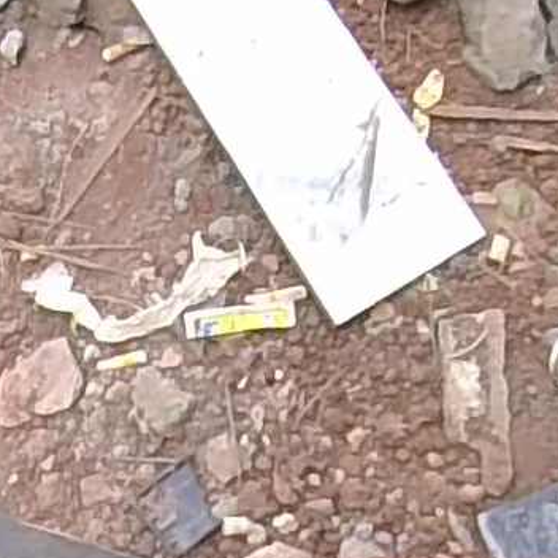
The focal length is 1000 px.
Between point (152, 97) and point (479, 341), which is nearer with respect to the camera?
point (479, 341)

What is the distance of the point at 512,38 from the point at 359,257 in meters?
0.150

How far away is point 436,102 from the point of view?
578mm

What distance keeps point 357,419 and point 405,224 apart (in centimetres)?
10.8

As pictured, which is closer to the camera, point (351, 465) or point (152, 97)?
point (351, 465)

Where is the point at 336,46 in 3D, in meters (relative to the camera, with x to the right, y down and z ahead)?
(0.033, -0.132, 0.568)

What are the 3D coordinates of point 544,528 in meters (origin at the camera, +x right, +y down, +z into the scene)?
(0.127, 0.120, 0.502)

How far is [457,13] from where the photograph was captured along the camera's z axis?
58.7 cm

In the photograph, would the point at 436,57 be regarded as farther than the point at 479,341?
Yes

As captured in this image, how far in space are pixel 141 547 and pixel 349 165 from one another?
232 mm

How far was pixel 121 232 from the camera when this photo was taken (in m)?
0.569

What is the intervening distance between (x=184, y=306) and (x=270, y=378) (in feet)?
0.196

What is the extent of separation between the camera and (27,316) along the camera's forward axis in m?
0.557

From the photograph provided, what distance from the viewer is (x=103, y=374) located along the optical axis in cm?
54.8

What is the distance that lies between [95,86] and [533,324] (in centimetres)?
28.5

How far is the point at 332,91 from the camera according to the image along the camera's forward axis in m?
0.561

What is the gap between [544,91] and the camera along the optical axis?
0.572 m

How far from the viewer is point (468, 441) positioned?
1.717 ft

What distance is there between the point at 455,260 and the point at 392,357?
63 mm

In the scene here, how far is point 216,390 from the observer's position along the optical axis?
1.766 feet

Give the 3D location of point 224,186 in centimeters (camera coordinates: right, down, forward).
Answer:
(-3.2, -5.3, 57.4)
